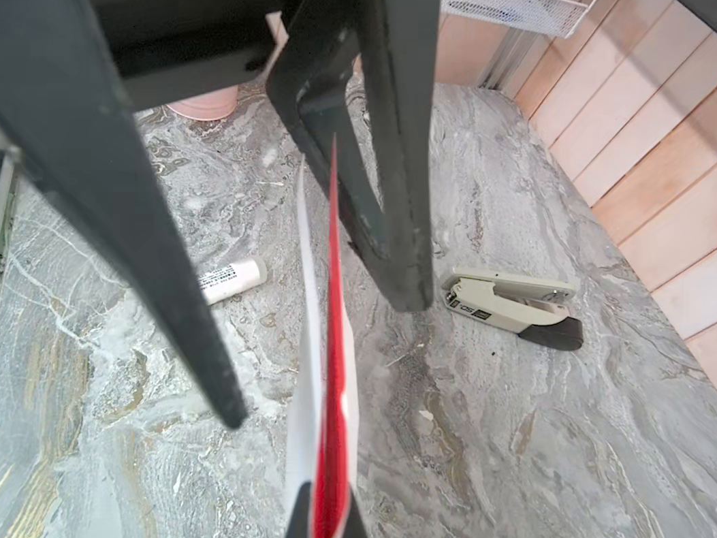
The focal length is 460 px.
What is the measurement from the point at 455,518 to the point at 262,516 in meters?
0.15

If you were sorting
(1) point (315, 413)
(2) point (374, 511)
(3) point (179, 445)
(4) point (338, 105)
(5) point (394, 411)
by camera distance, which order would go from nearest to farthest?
(1) point (315, 413)
(4) point (338, 105)
(3) point (179, 445)
(2) point (374, 511)
(5) point (394, 411)

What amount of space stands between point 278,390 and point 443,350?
0.17m

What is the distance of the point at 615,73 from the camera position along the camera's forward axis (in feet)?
2.18

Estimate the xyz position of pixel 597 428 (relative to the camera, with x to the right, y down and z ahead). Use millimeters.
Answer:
(225, 140, 463)

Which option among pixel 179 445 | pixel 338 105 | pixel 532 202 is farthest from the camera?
pixel 532 202

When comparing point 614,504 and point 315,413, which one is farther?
point 614,504

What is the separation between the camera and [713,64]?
1.845ft

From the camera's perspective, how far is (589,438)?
45.2 centimetres

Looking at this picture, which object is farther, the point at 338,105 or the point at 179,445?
the point at 179,445

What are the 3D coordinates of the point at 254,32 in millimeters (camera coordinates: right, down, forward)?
(-28, -59, 116)

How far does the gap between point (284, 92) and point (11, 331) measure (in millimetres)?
318

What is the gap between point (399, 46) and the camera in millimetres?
88

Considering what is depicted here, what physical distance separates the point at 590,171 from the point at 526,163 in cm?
9.4

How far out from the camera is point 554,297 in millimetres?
512

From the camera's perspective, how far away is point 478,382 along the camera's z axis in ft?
1.45

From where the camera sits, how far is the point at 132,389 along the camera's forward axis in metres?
0.33

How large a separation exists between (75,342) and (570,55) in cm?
76.1

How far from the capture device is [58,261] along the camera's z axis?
1.180ft

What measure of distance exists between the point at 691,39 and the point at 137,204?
721 millimetres

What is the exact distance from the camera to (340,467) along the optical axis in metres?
0.09

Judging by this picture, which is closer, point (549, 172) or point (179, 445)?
point (179, 445)

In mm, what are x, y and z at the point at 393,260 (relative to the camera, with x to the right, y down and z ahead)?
(8, -2, 109)
